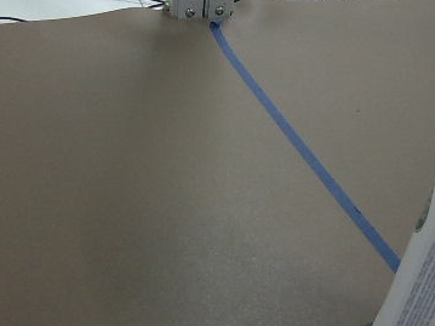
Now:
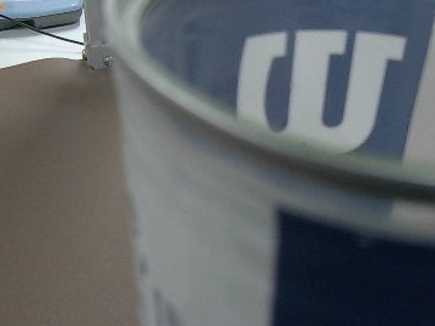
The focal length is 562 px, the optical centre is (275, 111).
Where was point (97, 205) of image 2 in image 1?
[218, 128]
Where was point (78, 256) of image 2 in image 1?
[217, 165]
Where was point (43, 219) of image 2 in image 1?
[180, 138]
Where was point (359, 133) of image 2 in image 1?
out of view
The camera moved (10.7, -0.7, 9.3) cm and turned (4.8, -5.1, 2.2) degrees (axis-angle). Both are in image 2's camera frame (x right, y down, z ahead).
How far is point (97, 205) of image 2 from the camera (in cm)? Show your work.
In image 1: (218, 128)
Lens distortion: small
With the camera's turn undone = (218, 128) rotated by (-4.8, 5.1, -2.2) degrees = (270, 176)
Disparity in x = 270 - 97 = 173 px
Pixels from centre = 270 - 275 = -5 px
Depth = (focal length × move right - pixels from centre × move ahead) / disparity = (562 × 10.7 - (-5) × 9.3) / 173 = (6013.4 - (-46.5)) / 173 = 6059.9 / 173 = 35.0 cm
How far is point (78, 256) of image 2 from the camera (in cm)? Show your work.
In image 1: (217, 165)
Lens distortion: small
With the camera's turn undone = (217, 165) rotated by (-4.8, 5.1, -2.2) degrees = (270, 214)
Disparity in x = 270 - 78 = 192 px
Pixels from centre = 270 - 275 = -5 px
Depth = (focal length × move right - pixels from centre × move ahead) / disparity = (562 × 10.7 - (-5) × 9.3) / 192 = (6013.4 - (-46.5)) / 192 = 6059.9 / 192 = 31.6 cm
